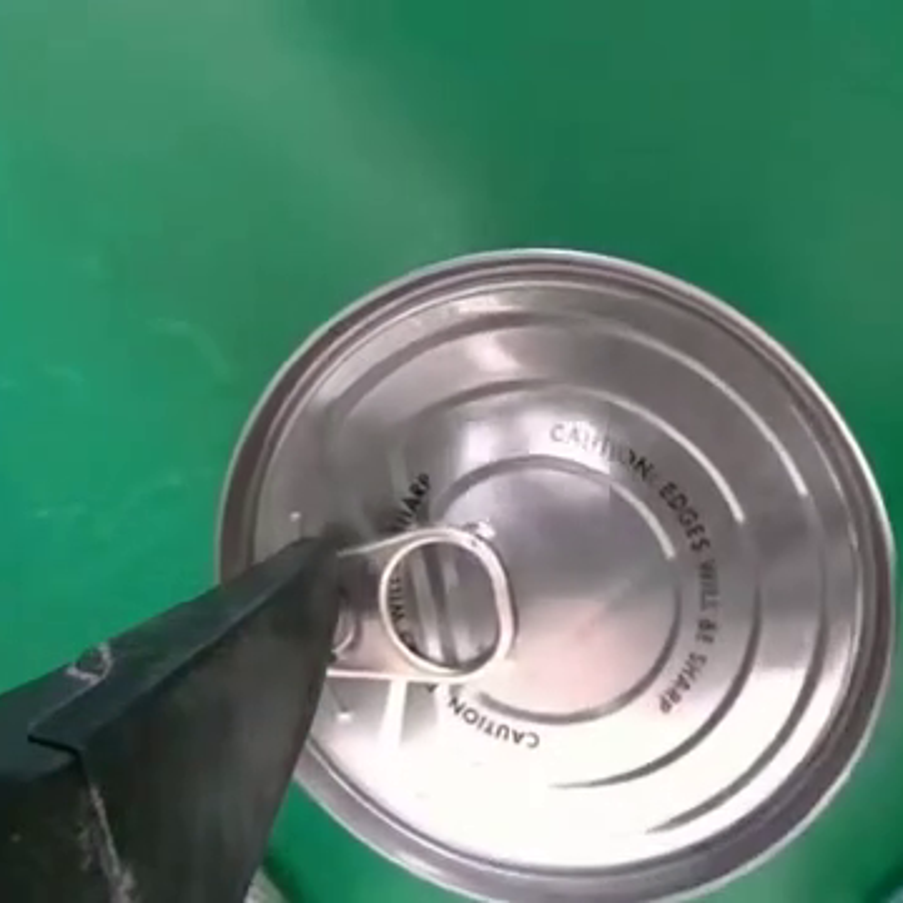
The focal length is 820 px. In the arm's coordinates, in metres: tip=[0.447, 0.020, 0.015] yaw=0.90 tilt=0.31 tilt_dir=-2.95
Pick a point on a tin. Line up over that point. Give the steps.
Tin: pixel (558, 575)
Spot straight below the gripper: (649, 576)
Offset right in the picture ≈ -0.014 m
Offset up in the picture ≈ -0.001 m
Picture right, in the arm's axes = (cos(yaw), sin(yaw)) = (cos(0.90), sin(0.90)) = (0.622, 0.783)
Picture up, in the arm's axes = (-sin(yaw), cos(yaw)) = (-0.783, 0.622)
Move = offset right × picture right + offset up × picture up = -0.014 × (0.622, 0.783) + (-0.001) × (-0.783, 0.622) = (-0.008, -0.012) m
New position = tip + move = (0.447, 0.020) + (-0.008, -0.012) = (0.439, 0.008) m
Length of the move = √((-0.008)² + (-0.012)²) = 0.014 m
Lined up before the move (within 0.02 m)? 0.014 < 0.02, so yes
